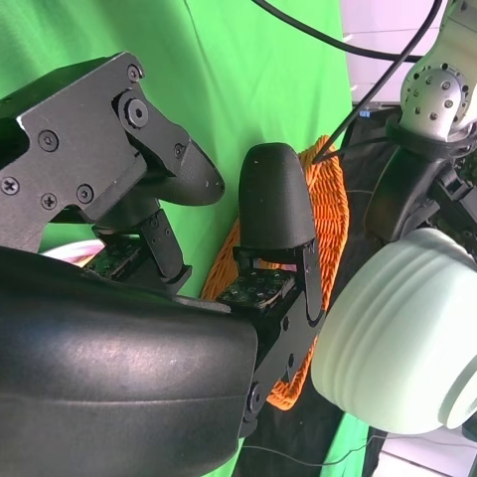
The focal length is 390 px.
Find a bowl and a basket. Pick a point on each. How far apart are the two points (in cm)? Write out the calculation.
Bowl: at (408, 349), depth ≈ 28.8 cm
Basket: at (323, 214), depth ≈ 55.7 cm
Difference in the image plane ≈ 12.0 cm
Depth difference = 55.7 - 28.8 = 26.9 cm
Total distance = √(difference in the image plane² + depth difference²) = √(12.0² + 26.9²) = 29.5 cm
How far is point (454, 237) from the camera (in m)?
0.33
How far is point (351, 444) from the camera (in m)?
0.86
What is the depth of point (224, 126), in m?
0.40
